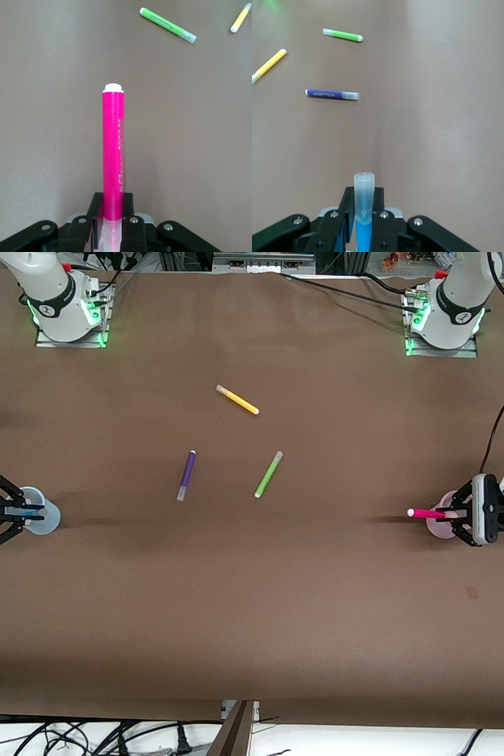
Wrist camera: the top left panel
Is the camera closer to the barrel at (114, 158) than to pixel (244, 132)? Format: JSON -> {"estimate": true}
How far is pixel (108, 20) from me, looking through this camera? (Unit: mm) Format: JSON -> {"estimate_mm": 406}
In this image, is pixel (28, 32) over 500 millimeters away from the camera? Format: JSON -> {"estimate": false}
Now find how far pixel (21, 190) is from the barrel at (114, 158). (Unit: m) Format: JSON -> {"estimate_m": 0.171}
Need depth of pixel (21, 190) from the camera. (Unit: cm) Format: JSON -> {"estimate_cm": 24.7}
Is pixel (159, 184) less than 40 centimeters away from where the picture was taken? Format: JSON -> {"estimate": true}
